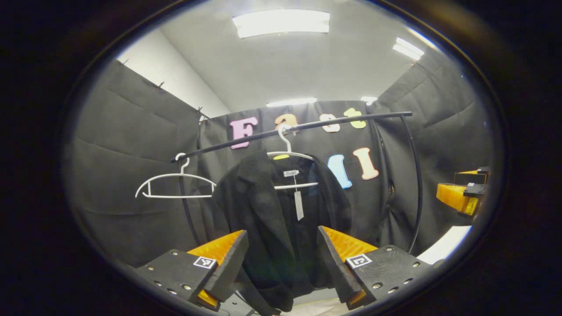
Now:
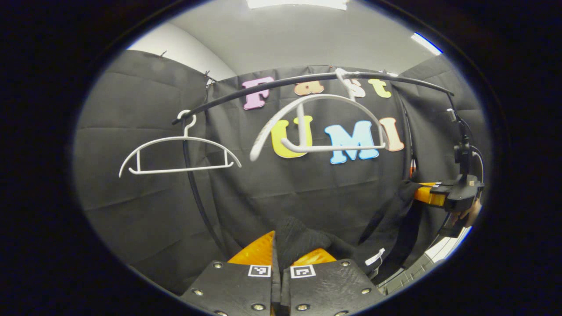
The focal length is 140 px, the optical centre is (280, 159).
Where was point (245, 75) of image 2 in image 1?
[232, 114]
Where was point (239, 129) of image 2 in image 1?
[226, 165]
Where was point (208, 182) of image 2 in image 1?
[199, 209]
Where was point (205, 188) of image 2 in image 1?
[196, 215]
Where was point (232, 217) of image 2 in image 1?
hidden
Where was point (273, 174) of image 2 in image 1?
hidden
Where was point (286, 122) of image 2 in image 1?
hidden
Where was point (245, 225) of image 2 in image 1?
hidden
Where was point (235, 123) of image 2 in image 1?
[223, 160]
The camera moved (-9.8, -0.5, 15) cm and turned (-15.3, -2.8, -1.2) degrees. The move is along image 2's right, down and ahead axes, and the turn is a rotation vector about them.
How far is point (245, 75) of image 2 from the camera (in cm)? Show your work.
In image 1: (232, 114)
Lens distortion: too large to triangulate
Depth ≈ 109.9 cm
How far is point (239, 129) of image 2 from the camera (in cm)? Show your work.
In image 1: (226, 165)
Lens distortion: too large to triangulate
Depth ≈ 105.2 cm
